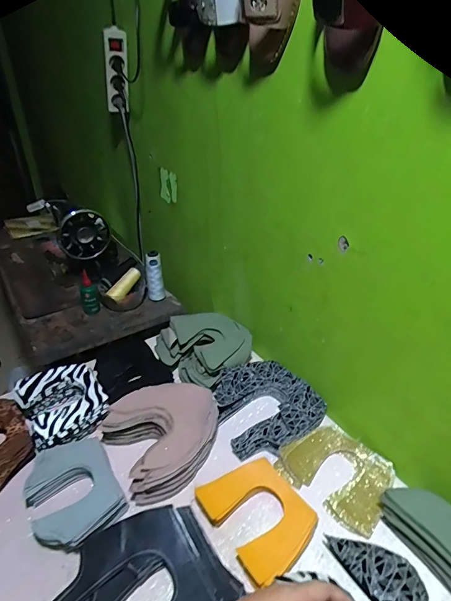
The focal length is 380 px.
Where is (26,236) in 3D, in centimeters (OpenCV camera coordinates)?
(-70.5, -22.7, 135.1)

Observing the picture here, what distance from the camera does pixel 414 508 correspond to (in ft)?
1.71

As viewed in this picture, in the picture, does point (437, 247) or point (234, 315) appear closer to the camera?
point (437, 247)

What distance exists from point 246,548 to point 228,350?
34.5 cm

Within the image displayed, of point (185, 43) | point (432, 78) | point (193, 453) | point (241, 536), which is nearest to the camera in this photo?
point (432, 78)

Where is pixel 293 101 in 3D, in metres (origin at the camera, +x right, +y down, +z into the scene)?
(0.099, -0.288, 0.554)

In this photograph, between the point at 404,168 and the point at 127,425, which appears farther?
the point at 127,425

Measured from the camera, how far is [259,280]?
77.8 centimetres

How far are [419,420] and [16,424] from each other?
654mm

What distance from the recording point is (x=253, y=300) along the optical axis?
80.8 centimetres

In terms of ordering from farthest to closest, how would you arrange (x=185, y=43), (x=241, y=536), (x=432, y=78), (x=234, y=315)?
(x=234, y=315)
(x=185, y=43)
(x=241, y=536)
(x=432, y=78)

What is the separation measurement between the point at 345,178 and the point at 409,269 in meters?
0.15

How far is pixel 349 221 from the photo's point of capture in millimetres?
545

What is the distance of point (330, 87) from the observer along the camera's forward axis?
494mm

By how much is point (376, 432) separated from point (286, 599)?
0.37 meters

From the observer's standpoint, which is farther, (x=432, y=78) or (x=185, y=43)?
(x=185, y=43)

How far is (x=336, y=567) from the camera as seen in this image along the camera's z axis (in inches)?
19.97

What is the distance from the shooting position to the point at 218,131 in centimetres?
72.5

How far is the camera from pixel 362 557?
0.50 meters

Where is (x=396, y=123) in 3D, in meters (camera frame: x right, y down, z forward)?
(0.198, -0.205, 0.443)

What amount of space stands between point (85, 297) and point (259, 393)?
0.50m

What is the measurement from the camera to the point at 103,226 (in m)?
1.02

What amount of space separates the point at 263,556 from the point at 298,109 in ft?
2.04
